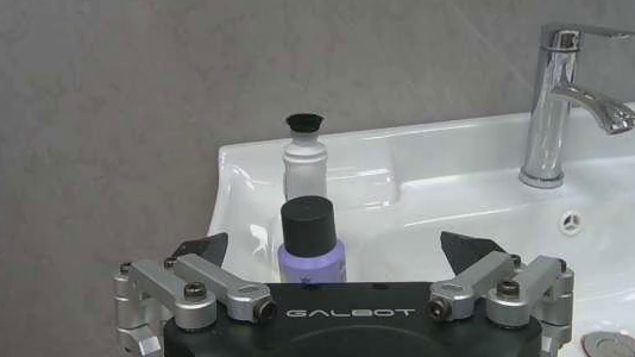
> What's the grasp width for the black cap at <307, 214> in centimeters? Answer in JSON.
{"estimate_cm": 3.2}
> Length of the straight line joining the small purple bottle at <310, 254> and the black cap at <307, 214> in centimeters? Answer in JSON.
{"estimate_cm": 2.5}
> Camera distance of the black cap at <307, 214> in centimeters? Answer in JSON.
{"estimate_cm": 29.9}
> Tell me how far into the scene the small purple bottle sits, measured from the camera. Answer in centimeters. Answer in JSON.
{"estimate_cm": 29.5}
